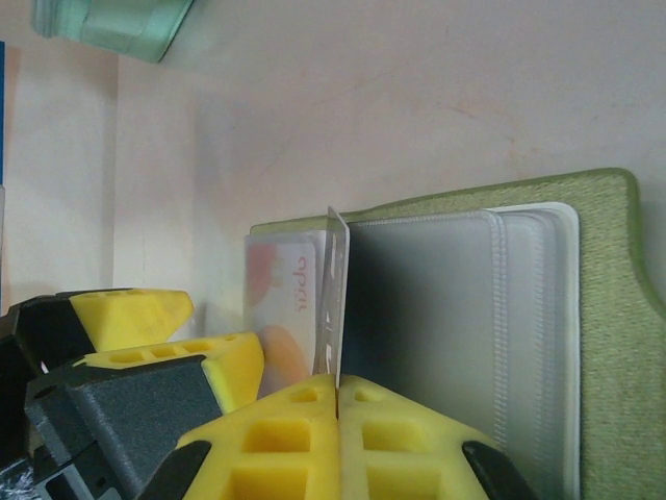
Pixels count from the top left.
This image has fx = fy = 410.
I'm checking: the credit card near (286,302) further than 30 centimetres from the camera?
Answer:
No.
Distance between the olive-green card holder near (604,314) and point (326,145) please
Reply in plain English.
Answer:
I get 10.4 centimetres.
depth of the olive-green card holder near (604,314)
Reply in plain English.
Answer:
Approximately 7.3 centimetres.
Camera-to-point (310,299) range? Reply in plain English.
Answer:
The camera is 13.4 centimetres from point (310,299).
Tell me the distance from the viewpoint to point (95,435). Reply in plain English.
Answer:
It's about 11.5 centimetres away.
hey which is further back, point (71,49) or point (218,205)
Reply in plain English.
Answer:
That's point (71,49).
